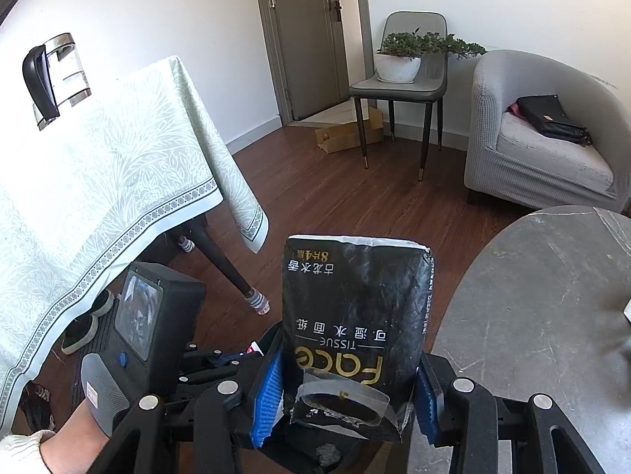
1. Towing the black tissue pack @ (356, 297) and the potted plant @ (396, 61) away from the lens together, is the black tissue pack @ (356, 297) the trailing one? Answer in JSON.
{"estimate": "yes"}
2. Suppose a depth sensor's output is colored so far things are bright and near things are dark. Which of the black tissue pack @ (356, 297) or the potted plant @ (396, 61) shows up brighter? Answer in JSON.
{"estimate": "the potted plant"}
